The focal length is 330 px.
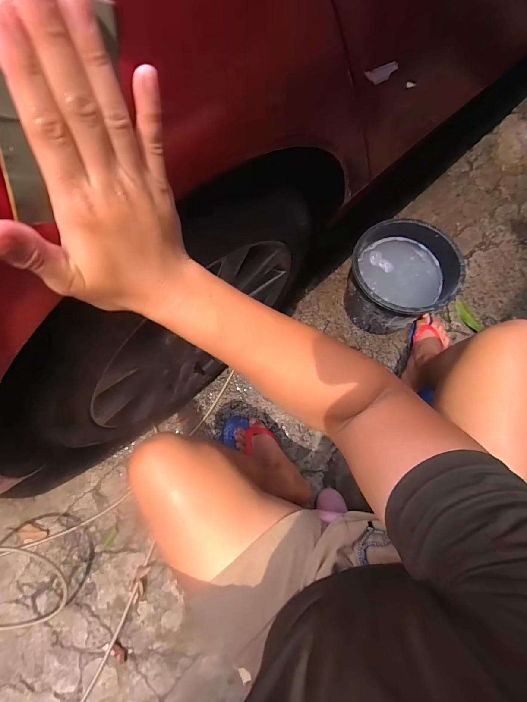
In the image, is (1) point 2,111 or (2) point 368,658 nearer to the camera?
(1) point 2,111

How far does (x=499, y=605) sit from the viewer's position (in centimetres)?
17.0

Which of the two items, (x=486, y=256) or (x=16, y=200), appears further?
(x=486, y=256)

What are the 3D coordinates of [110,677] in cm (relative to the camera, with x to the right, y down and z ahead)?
(-36.6, 77.5, 78.7)

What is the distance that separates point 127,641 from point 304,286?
103.6 cm

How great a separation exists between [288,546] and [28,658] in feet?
2.605

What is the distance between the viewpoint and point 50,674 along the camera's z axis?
77.5 centimetres

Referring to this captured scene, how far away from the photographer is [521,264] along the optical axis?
111.0 centimetres

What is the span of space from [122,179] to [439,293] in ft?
2.966

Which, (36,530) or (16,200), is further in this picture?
(36,530)

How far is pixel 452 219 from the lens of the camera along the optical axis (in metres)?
1.152

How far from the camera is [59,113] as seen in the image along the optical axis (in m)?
0.175

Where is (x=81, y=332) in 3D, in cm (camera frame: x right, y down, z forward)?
(-23.7, -2.5, 42.4)

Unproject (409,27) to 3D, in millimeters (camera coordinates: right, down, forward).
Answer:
(508, -1136, 1185)

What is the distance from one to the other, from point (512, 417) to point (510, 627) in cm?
38.6

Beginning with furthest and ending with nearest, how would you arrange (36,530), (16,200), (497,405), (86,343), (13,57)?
(36,530)
(497,405)
(86,343)
(16,200)
(13,57)

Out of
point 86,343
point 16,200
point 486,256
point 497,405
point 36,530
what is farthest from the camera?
point 486,256

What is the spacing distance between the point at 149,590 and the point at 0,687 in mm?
383

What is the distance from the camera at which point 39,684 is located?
0.768 meters

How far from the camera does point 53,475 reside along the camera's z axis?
88.7 cm

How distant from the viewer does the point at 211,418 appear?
95.4 cm

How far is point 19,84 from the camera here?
6.34 inches

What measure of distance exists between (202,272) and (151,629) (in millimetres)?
947
